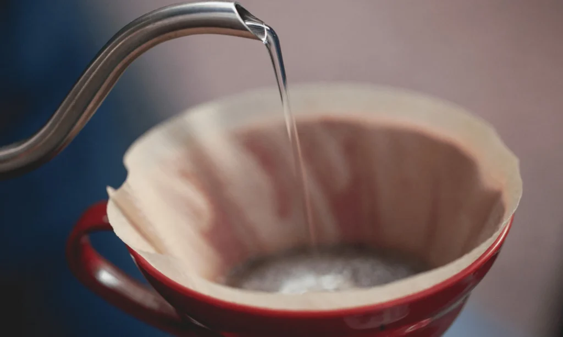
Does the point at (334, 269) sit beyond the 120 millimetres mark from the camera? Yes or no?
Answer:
yes
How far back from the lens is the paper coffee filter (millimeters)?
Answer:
228 millimetres
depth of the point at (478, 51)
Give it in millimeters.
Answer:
237 millimetres
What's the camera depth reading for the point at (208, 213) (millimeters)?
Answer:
221 millimetres
